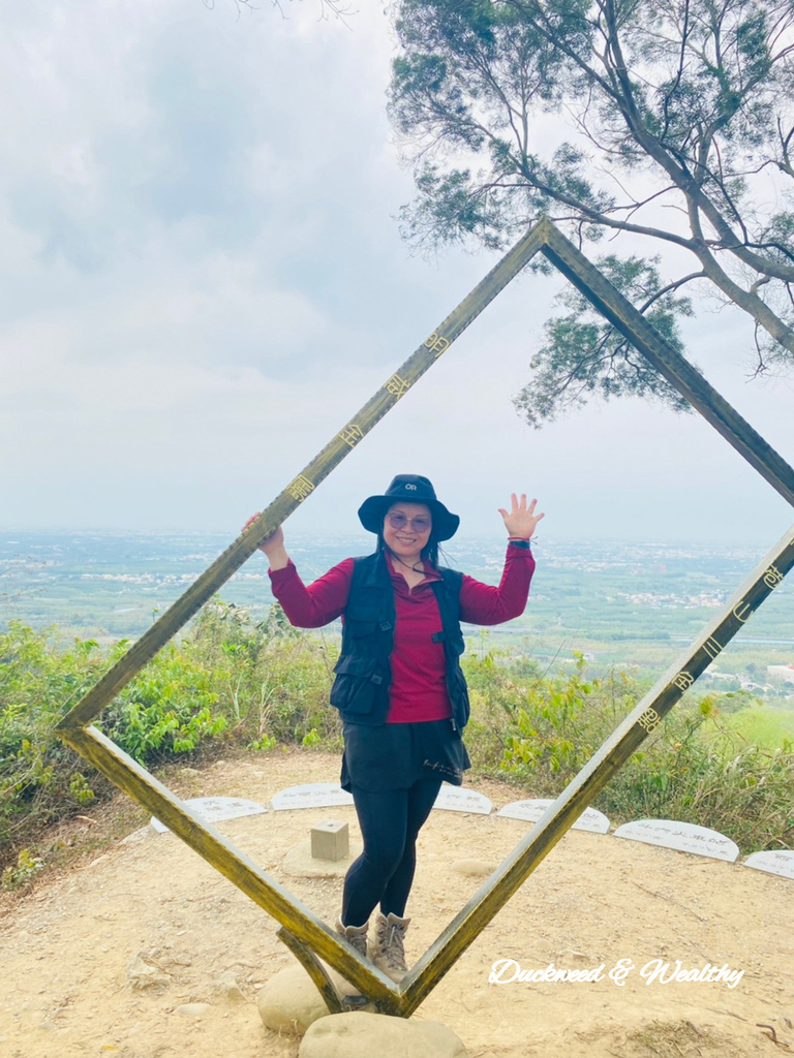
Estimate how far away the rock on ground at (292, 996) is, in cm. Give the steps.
Edges: (269, 979), (305, 1031)
Real size ≈ 22.6 cm
Apparent size = √((305 - 269)² + (1031 - 979)²) = 63 px
Focal length ≈ 700 px
Distance = focal length × real size / apparent size = 700 × 22.6 / 63 = 251.1 cm
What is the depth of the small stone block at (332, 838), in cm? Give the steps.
Edges: (330, 820), (330, 862)
Real size ≈ 24.2 cm
Apparent size = 862 - 820 = 42 px
Distance = focal length × real size / apparent size = 700 × 24.2 / 42 = 403.3 cm
